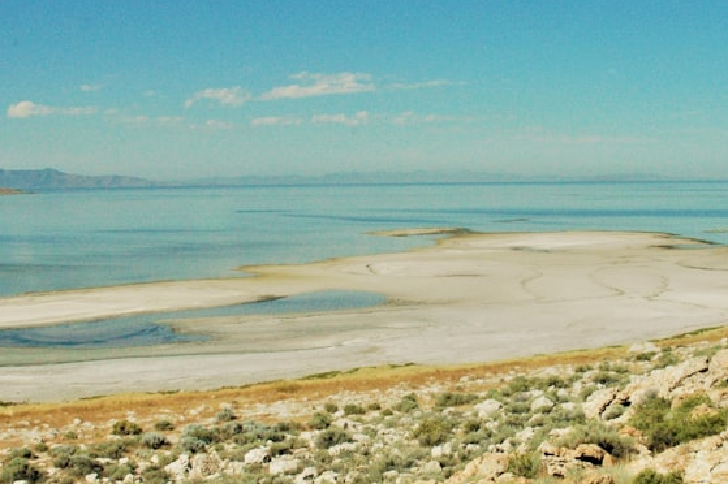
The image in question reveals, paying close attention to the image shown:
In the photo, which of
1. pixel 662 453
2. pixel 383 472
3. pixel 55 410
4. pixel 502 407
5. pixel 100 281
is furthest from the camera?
pixel 100 281

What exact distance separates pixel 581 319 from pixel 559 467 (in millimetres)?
26837

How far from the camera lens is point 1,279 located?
56.9 metres

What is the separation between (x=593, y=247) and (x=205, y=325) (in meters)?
43.2

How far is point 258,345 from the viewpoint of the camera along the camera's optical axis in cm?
3421

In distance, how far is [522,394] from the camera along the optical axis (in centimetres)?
2000

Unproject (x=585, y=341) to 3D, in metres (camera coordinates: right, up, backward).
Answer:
(10.29, -4.66, -31.59)

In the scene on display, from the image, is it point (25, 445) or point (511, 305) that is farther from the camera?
point (511, 305)

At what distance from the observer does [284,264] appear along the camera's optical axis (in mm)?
62018

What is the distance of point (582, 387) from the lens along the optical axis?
19824 mm

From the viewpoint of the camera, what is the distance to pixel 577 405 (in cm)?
1742

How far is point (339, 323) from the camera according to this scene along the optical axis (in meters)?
38.4

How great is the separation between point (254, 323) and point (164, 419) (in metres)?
17.8

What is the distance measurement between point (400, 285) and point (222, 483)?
1394 inches

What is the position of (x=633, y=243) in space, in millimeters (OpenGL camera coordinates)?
(28211, -264, -70468)

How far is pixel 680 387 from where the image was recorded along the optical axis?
14.5 m

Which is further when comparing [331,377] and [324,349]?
[324,349]

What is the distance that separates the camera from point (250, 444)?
58.2ft

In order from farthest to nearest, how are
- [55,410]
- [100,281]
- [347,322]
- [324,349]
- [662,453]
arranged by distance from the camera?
[100,281], [347,322], [324,349], [55,410], [662,453]

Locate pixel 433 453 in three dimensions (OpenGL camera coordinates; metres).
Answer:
(1.53, -4.61, -15.27)

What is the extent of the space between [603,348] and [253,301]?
77.8 feet

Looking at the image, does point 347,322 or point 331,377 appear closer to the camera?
point 331,377

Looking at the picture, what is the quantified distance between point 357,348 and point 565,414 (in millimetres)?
16810
